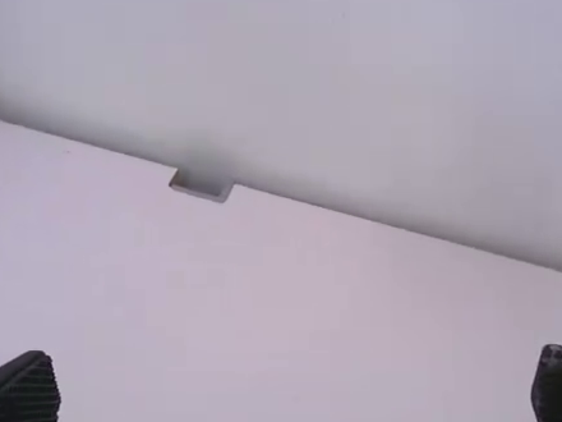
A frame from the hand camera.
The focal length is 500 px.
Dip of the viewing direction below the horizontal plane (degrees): 48 deg
